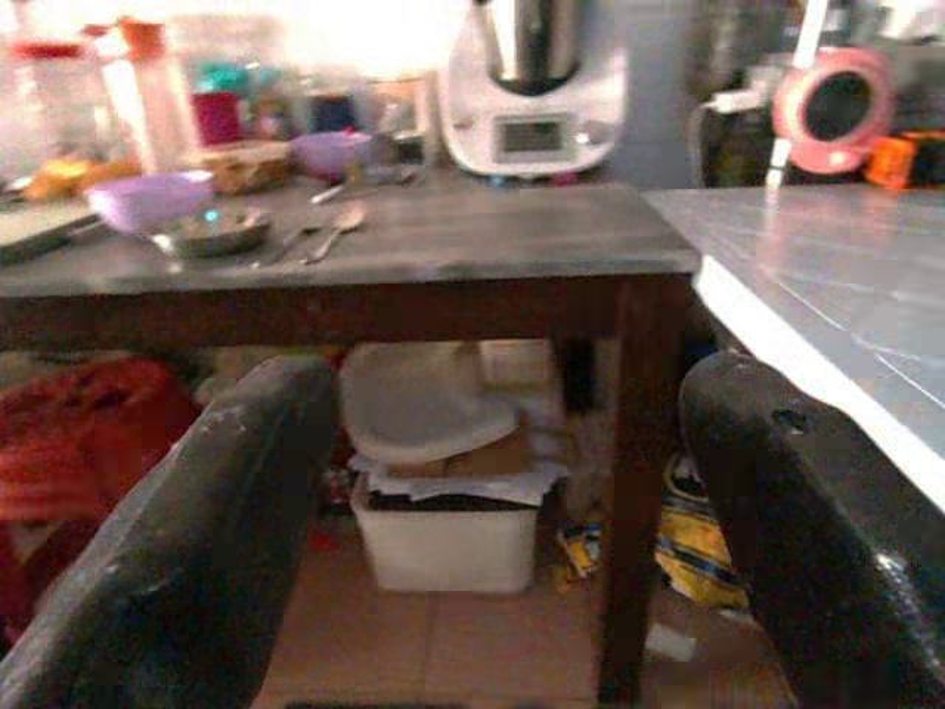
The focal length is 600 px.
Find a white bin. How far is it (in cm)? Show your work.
Location: (477, 553)
Opposite edges: (360, 529), (534, 564)
Span in pixels = √((534 − 360)² + (564 − 529)²) = 177 px
Real span ≈ 31.2 cm
Depth = focal length × real span ÷ span in pixels = 600 × 31.2 ÷ 177 = 105.8 cm
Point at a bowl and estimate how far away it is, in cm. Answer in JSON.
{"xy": [126, 214], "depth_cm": 68.6}
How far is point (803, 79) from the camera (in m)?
0.74
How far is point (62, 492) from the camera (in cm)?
85.4
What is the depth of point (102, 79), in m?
1.10
